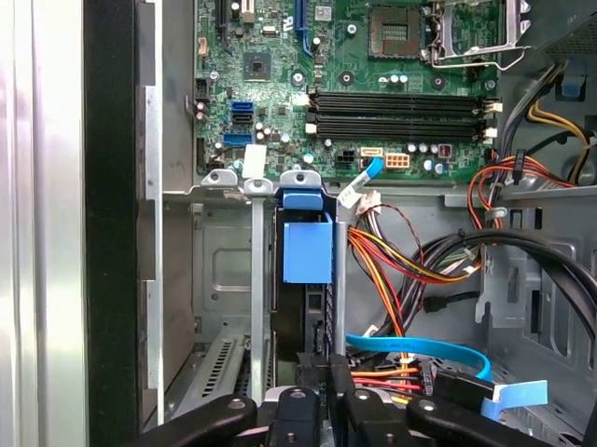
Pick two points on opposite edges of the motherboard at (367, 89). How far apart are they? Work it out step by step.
Actual span ≈ 24.3 cm
Edges: (195, 87), (494, 91)
Span in pixels = √((494 − 195)² + (91 − 87)²) = 299 px
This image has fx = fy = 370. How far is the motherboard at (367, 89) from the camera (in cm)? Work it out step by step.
Depth = focal length × actual span ÷ span in pixels = 370 × 24.3 ÷ 299 = 30.1 cm
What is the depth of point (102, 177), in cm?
13.8
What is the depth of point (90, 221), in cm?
13.8
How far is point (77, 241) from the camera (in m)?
0.310
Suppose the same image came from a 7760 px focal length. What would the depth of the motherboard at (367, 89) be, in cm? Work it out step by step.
Depth = focal length × actual span ÷ span in pixels = 7760 × 24.3 ÷ 299 = 630.7 cm
